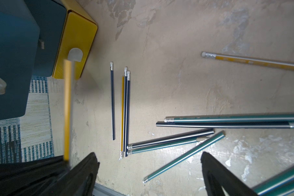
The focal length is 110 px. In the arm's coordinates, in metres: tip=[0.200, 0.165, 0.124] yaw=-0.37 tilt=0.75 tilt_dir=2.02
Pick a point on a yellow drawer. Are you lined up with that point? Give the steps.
Yellow drawer: at (75, 45)
Where the gripper would land if it went straight down: (186, 130)
Gap right in the image ~ -0.284 m
Gap up in the image ~ 0.186 m
Image right, in the arm's axes = (cos(yaw), sin(yaw)) = (cos(-0.37), sin(-0.37)) = (0.932, -0.362)
Image up, in the arm's axes = (-sin(yaw), cos(yaw)) = (0.362, 0.932)
Move = gap right * image right + gap up * image up = -0.284 * (0.932, -0.362) + 0.186 * (0.362, 0.932) = (-0.197, 0.276) m
Goal = tip + move = (0.200, 0.165) + (-0.197, 0.276) = (0.003, 0.441) m
Length of the move = sqrt((-0.197)**2 + 0.276**2) = 0.339 m
Lined up (within 0.02 m)? 0.339 >= 0.02, so no
